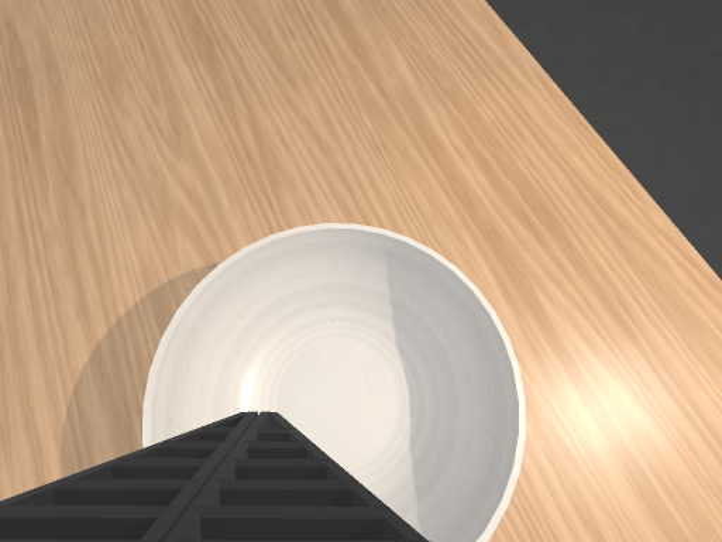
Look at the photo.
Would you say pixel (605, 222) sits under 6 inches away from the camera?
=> no
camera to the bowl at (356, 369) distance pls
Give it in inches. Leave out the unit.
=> 9.1
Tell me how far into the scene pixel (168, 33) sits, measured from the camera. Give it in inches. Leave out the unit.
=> 12.9
